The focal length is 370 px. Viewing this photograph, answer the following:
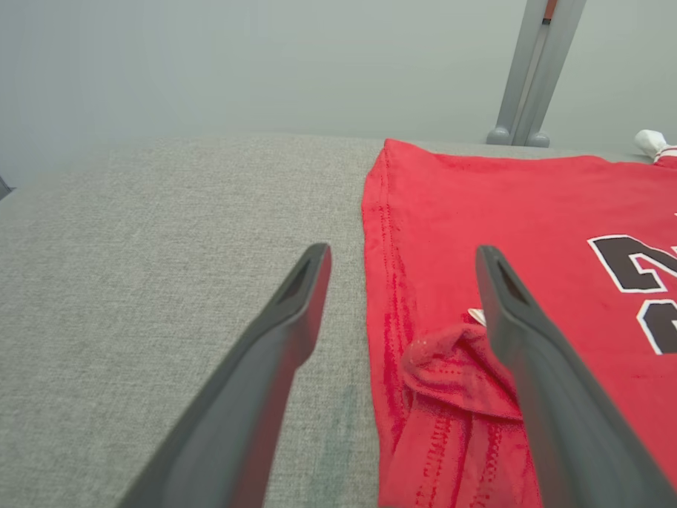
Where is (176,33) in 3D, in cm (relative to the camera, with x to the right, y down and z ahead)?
(-24.2, -33.3, 55.7)

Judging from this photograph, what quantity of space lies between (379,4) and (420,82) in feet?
0.423

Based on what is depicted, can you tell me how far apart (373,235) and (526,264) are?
0.299ft

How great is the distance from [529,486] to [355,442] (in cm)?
6.5

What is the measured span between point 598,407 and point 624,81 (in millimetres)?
667

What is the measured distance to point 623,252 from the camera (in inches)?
7.76

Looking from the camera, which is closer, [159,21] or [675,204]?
[675,204]

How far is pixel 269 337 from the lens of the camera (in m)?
0.077

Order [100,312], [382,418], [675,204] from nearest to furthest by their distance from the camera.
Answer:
[382,418], [100,312], [675,204]

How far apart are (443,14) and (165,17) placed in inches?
15.98

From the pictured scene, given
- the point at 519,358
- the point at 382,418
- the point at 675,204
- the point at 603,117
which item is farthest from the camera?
the point at 603,117

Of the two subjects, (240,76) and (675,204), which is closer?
(675,204)

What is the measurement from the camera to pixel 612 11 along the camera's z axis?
1.419 ft

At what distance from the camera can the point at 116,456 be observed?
0.152 meters

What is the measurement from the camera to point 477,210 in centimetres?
23.2

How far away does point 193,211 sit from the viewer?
253 millimetres

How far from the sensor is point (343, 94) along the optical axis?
591mm

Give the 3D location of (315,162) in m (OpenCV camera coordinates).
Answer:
(-0.018, -0.074, 0.294)

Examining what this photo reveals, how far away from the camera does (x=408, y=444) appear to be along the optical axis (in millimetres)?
130

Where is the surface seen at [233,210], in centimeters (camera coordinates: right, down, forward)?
(-6.9, -2.9, 25.0)

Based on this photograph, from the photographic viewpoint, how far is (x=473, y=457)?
122mm

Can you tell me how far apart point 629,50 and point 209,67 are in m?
0.651

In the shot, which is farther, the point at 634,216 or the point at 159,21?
the point at 159,21
